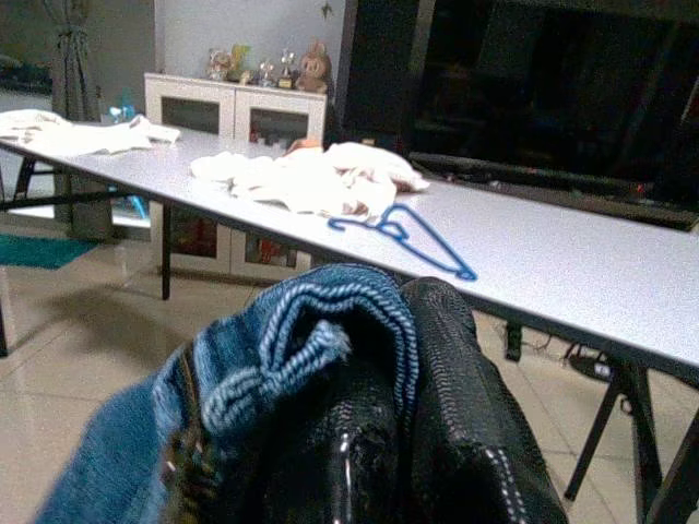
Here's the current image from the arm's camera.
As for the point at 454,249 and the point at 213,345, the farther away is the point at 454,249.
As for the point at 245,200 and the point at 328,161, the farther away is the point at 328,161.
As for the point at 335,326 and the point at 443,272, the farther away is the point at 443,272.
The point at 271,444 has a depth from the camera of 6.1 cm.
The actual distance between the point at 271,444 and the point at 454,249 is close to 54.0 cm.
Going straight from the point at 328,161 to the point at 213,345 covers 74.9 cm.
